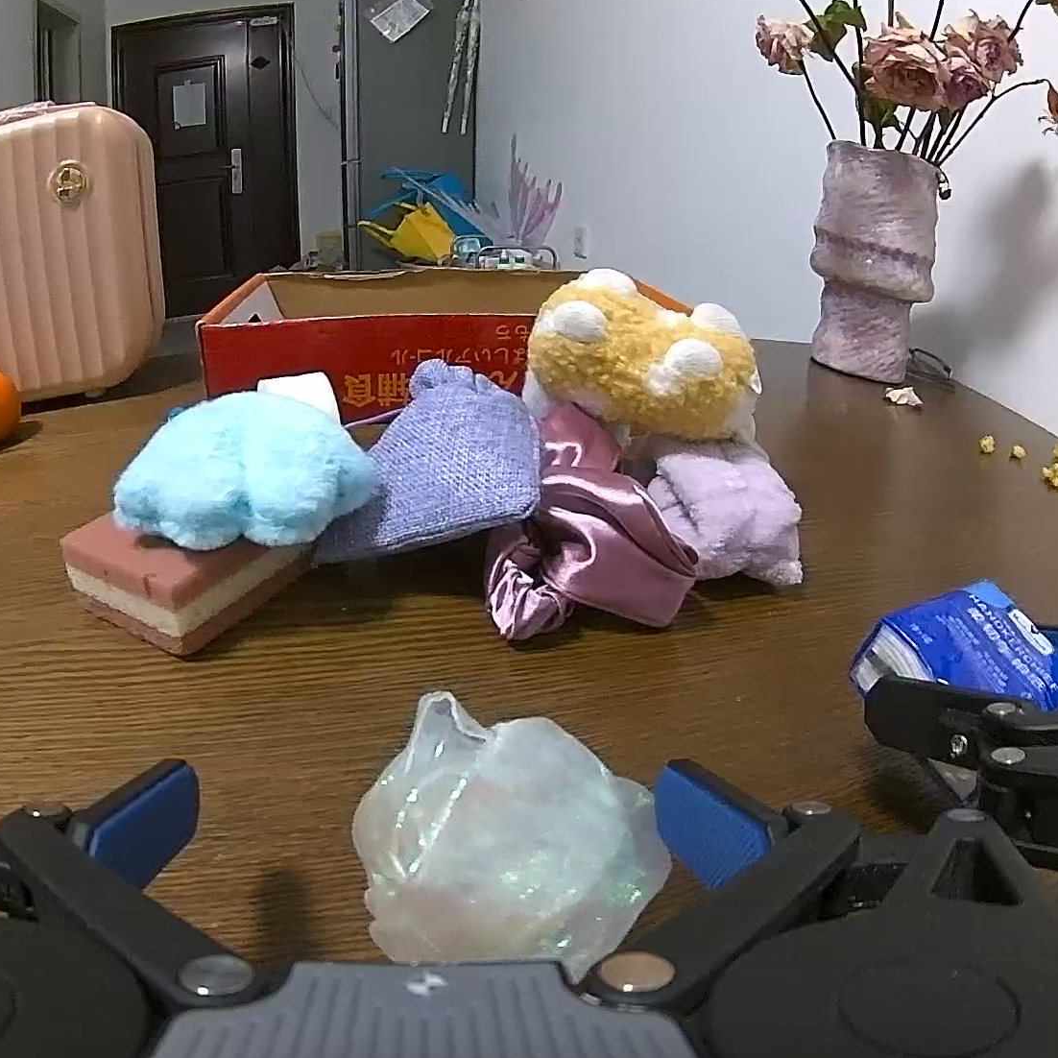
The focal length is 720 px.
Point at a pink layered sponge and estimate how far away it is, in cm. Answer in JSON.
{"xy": [169, 594], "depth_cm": 22.9}
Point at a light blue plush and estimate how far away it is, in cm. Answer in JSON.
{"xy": [265, 468], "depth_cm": 23.7}
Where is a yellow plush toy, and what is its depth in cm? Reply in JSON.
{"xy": [637, 365], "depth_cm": 27.7}
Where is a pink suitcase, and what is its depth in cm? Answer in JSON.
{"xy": [3, 244], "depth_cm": 41.9}
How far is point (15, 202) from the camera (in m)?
0.41
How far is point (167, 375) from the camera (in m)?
0.56
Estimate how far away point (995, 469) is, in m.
0.42
